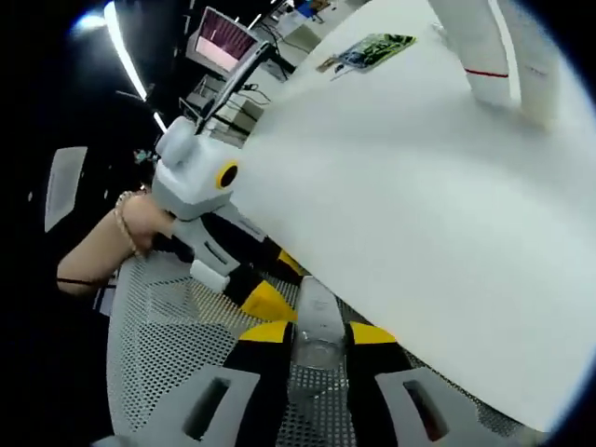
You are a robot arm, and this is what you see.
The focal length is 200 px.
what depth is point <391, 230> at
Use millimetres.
131 mm
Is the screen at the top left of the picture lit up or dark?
The screen is lit up.
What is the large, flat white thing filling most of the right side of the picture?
It is a white tabletop.
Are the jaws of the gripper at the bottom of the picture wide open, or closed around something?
Closed around something
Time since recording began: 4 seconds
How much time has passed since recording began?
4 seconds have passed since recording began.
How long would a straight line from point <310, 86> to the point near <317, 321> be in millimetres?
401 mm
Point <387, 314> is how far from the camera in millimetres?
114 mm
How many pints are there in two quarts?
Four pints
